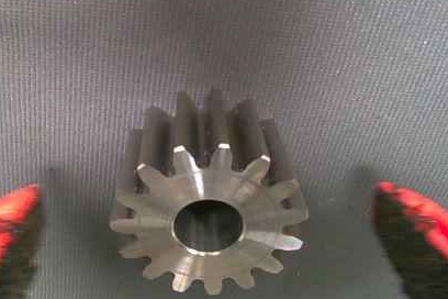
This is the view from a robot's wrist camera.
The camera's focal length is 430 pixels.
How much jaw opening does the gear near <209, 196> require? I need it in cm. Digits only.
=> 4.0
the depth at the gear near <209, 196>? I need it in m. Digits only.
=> 0.086
